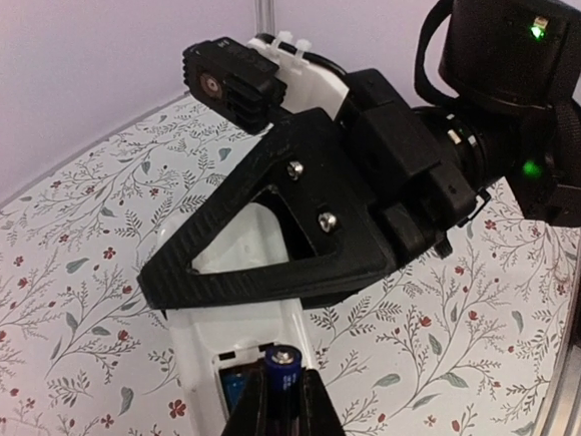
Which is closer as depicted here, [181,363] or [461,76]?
[181,363]

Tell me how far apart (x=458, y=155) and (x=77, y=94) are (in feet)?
1.85

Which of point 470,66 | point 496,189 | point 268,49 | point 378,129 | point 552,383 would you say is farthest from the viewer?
point 496,189

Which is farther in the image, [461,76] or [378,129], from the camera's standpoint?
[461,76]

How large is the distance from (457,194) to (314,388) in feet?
0.23

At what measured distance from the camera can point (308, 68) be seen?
0.15 m

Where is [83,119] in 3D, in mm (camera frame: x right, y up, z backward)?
(-354, 167, -497)

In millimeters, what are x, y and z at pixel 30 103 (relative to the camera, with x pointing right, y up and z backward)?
(-403, 175, -404)

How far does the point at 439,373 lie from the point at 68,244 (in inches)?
17.41

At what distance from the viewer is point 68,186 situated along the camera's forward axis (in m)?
0.44

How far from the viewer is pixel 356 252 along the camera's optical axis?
106mm

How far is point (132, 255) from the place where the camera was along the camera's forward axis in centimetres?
36.3

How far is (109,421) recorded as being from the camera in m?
0.24

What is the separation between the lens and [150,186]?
17.28 inches

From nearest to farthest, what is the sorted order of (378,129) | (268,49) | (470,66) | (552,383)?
(378,129), (470,66), (268,49), (552,383)

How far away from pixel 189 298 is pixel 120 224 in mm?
343

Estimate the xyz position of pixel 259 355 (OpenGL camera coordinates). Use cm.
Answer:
(-1.0, -4.5, -10.6)

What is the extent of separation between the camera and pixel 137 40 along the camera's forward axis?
0.50 metres

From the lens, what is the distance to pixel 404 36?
526 millimetres

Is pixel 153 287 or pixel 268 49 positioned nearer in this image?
pixel 153 287

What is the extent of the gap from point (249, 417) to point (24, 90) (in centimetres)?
55.9

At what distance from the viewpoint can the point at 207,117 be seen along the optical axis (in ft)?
1.82

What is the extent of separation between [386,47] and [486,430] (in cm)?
60.4
